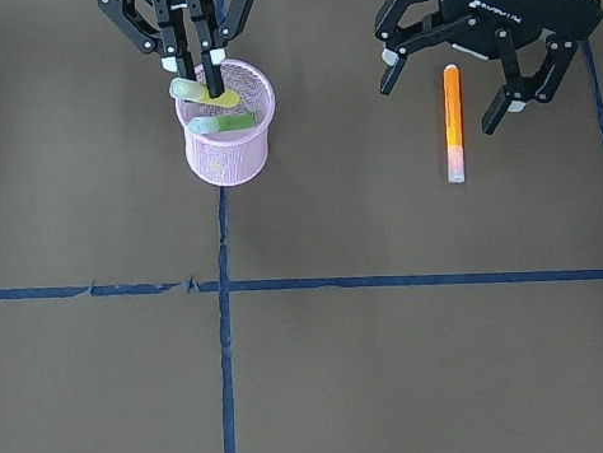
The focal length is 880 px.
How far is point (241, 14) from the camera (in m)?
0.669
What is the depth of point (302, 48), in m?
0.945
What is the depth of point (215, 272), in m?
0.840
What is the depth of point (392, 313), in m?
0.830
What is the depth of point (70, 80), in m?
0.917
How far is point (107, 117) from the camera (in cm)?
90.3
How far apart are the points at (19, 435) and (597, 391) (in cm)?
52.3
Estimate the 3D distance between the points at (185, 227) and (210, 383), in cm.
15.5
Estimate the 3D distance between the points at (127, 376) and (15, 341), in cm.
10.9
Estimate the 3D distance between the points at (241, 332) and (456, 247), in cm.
22.5
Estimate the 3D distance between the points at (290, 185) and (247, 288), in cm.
11.7
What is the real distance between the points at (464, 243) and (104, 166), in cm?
36.6
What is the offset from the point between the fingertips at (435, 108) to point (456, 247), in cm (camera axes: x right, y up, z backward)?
4.3, -12.4, -13.5
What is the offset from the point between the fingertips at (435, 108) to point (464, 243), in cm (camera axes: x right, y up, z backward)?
5.2, -12.1, -13.8
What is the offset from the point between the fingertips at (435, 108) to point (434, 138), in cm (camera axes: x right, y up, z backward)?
3.1, -1.5, -19.0
